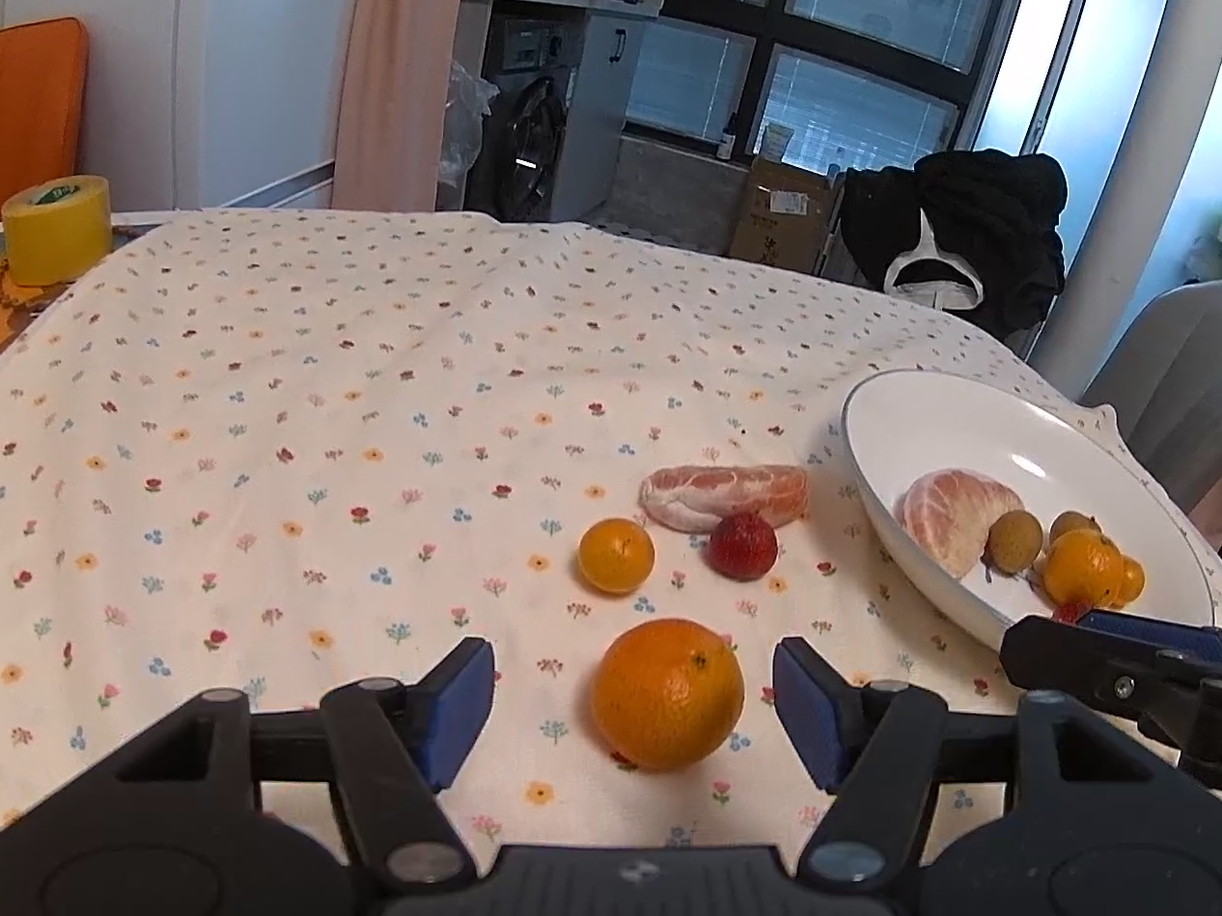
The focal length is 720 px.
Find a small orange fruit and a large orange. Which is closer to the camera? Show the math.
Small orange fruit: at (615, 554), depth ≈ 23.3 cm
Large orange: at (667, 692), depth ≈ 17.6 cm
Comparison: 17.6 < 23.3
Answer: large orange
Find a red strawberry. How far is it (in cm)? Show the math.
Location: (742, 546)
Edge pixels: (712, 532), (774, 563)
Size in pixels = √((774 − 712)² + (563 − 532)²) = 69 px
Real size ≈ 2.5 cm
Depth = focal length × real size ÷ size in pixels = 720 × 2.5 ÷ 69 = 26.1 cm
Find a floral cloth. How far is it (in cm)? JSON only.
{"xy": [306, 415], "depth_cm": 27.6}
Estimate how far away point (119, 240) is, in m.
0.383
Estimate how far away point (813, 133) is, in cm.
251.7
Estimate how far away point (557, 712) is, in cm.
19.9
